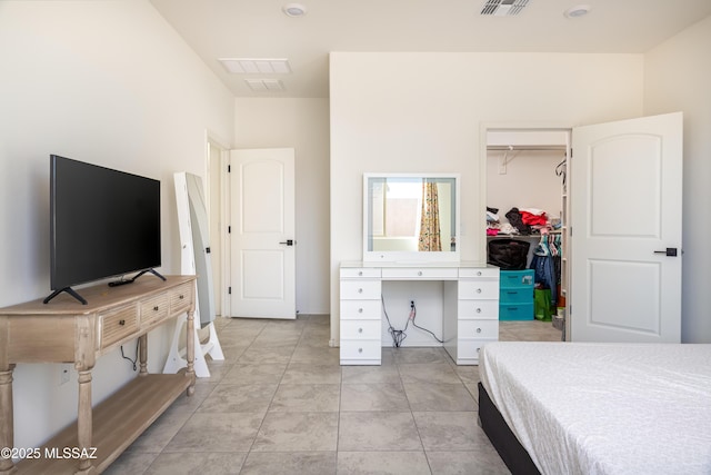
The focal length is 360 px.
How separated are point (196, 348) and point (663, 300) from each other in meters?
3.70

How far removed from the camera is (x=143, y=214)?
2.16m

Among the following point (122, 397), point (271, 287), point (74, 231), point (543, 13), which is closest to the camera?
point (74, 231)

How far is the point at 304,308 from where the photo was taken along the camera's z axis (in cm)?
464

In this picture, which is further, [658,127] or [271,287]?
[271,287]

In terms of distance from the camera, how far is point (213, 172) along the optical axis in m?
4.39

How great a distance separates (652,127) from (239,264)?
4263 mm

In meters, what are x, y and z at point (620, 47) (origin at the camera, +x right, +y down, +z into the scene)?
(2.38, -1.70, 3.24)

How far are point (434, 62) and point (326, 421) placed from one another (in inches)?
122

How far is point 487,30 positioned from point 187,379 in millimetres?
3445

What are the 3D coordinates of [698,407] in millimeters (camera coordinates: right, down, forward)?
(1132, 561, 1193)

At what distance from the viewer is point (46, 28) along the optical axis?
1692 millimetres

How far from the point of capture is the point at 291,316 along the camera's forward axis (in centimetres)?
433

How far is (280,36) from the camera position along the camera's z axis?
3.03 m

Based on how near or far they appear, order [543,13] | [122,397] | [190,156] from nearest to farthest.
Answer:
[122,397] < [543,13] < [190,156]

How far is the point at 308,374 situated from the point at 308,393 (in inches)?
13.0

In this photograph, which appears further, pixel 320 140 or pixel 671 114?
pixel 320 140

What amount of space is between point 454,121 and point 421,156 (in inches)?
17.5

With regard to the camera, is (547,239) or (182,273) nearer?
(182,273)

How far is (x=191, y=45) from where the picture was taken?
3.18 meters

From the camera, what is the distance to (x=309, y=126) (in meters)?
4.56

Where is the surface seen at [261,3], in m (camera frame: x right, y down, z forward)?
(-0.67, -1.66, 2.57)

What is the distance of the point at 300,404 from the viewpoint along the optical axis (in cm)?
231
